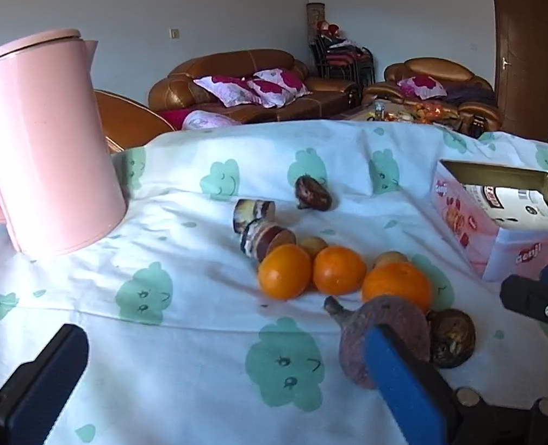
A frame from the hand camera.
depth from camera for the spot at pixel x=473, y=133
In meters, please. Number only.
Answer:
2.85
Camera-wise, the spot at pixel x=216, y=13 or the spot at pixel x=122, y=326, which is closer?
Answer:
spot at pixel x=122, y=326
What is the depth value of the spot at pixel x=354, y=29? In meters, please. Number only.
Answer:
3.90
